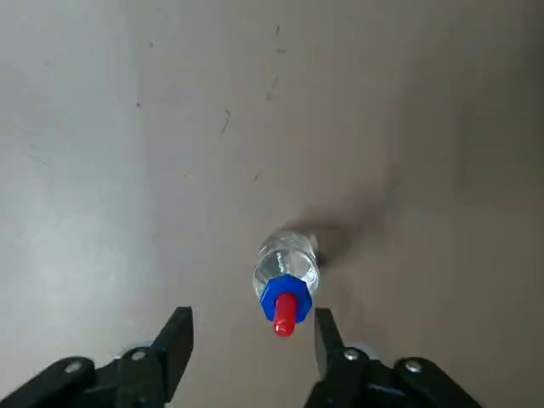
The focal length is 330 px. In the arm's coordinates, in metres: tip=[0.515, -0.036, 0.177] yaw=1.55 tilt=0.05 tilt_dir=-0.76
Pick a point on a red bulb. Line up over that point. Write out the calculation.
Red bulb: pixel (286, 314)
Going straight down, the gripper lands at: (269, 237)
Gap right in the picture ≈ 0.015 m
Gap up in the picture ≈ -0.025 m
Picture right, in the arm's axes = (cos(yaw), sin(yaw)) = (cos(1.55), sin(1.55)) = (0.021, 1.000)
Picture up, in the arm's axes = (-sin(yaw), cos(yaw)) = (-1.000, 0.021)
Move = gap right * picture right + gap up * picture up = 0.015 * (0.021, 1.000) + (-0.025) * (-1.000, 0.021) = (0.025, 0.014) m
New position = tip + move = (0.515, -0.036) + (0.025, 0.014) = (0.540, -0.022) m
Distance to move = sqrt(0.025^2 + 0.014^2) = 0.029 m
Lined up before the move (within 0.02 m)? 0.029 >= 0.02, so no
